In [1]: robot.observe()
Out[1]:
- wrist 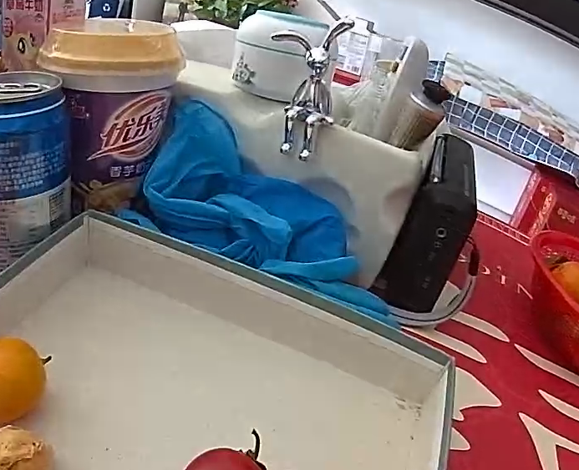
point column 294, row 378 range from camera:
0.24 metres
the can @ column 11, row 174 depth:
0.21 metres
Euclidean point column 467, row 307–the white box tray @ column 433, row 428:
0.16 metres
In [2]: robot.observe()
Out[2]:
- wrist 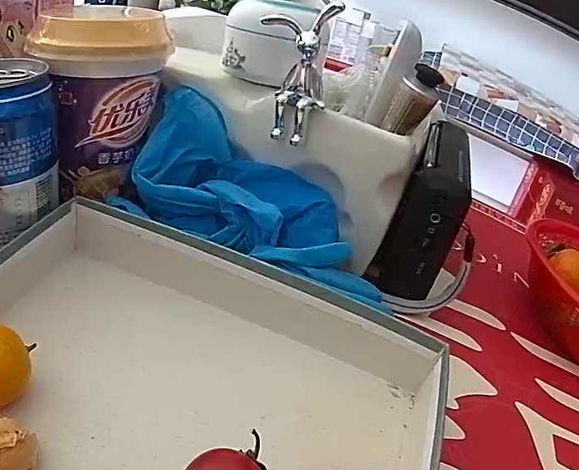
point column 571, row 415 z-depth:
0.27 metres
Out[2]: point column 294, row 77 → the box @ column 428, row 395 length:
0.18 metres
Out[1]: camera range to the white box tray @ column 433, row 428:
0.21 metres
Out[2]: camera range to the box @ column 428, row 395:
0.22 metres
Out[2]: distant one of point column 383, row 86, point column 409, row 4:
point column 409, row 4
